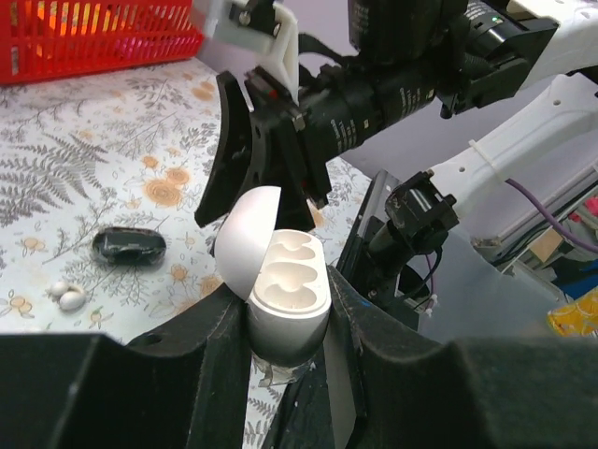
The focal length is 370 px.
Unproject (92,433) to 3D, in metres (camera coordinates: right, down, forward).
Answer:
(-0.016, 0.016, 0.029)

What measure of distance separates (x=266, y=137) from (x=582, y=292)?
2074 mm

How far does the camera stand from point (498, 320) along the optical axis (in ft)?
2.02

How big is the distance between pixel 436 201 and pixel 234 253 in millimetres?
404

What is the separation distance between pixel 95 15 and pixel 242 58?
32.9 cm

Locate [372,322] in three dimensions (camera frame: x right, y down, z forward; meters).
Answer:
(0.018, 0.022, 0.084)

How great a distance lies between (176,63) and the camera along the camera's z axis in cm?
68.1

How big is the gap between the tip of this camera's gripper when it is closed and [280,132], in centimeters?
9.8

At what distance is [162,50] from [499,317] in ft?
2.42

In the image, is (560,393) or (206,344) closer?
(560,393)

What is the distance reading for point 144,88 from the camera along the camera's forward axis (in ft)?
1.89

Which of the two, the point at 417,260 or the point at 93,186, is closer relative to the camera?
the point at 93,186

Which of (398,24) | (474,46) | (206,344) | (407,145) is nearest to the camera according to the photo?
(206,344)

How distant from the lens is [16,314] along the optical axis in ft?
0.93

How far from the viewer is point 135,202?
414mm

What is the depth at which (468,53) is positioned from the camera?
0.26 meters

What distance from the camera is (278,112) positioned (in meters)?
0.21

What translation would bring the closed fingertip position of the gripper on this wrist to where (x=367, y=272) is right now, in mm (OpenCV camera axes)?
(109, 45, 372)

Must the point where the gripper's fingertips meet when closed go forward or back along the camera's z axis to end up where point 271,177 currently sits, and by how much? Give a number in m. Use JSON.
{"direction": "forward", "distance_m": 0.090}

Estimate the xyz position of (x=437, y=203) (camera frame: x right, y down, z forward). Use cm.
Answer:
(17.9, -3.0, 44.9)

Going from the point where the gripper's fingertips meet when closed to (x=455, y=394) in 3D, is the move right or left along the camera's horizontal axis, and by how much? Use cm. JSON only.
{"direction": "right", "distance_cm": 1.6}

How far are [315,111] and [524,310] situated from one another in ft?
2.14

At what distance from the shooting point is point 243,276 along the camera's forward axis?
0.10 metres

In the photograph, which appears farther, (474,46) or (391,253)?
(391,253)

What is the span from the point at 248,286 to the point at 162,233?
0.33m

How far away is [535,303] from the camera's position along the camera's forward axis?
2.366 ft

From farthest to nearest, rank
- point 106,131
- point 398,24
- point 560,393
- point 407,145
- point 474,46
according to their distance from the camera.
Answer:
point 407,145 > point 106,131 > point 474,46 > point 398,24 > point 560,393
